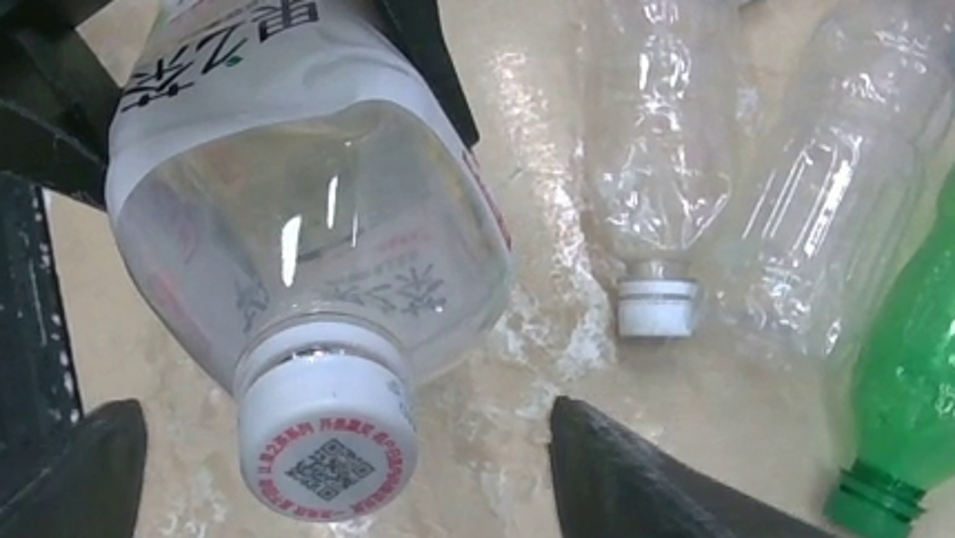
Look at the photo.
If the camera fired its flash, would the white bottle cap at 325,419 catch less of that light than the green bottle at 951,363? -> No.
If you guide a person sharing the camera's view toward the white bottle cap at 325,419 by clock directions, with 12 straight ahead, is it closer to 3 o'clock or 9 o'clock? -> 9 o'clock.
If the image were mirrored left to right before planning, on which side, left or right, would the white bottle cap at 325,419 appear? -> Right.
